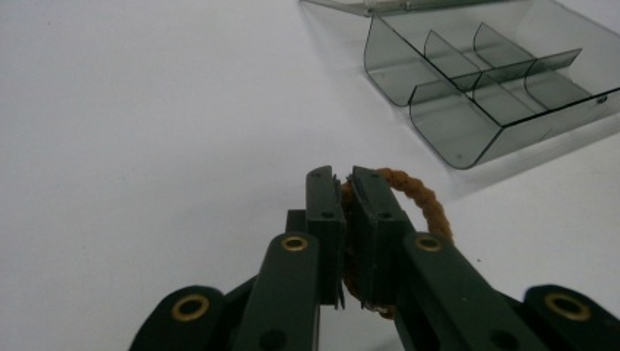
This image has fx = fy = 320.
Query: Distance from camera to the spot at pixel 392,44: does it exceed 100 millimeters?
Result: Yes
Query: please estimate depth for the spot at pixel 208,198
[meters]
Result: 0.163 meters
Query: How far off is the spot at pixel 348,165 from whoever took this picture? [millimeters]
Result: 186 millimeters
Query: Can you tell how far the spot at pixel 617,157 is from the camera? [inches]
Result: 8.7 inches
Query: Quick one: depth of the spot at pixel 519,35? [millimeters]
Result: 301 millimeters
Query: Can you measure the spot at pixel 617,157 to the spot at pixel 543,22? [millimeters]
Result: 138 millimeters
